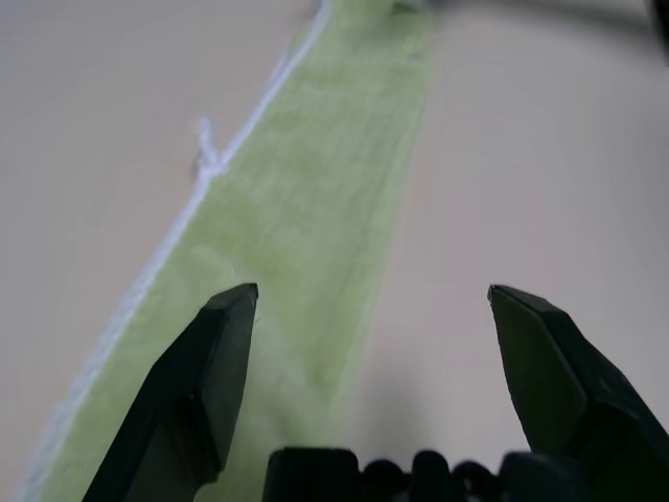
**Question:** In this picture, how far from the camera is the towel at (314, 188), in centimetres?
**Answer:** 27.3 cm from the camera.

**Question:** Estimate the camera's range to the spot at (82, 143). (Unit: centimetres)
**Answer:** It's roughly 31.0 cm from the lens.

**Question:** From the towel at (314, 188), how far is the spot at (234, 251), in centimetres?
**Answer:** Straight line: 6.9 cm.

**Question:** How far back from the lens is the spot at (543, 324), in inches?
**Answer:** Approximately 3.5 in.

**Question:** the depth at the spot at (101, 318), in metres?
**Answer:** 0.224 m from the camera.

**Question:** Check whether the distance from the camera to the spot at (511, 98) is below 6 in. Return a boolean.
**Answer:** False

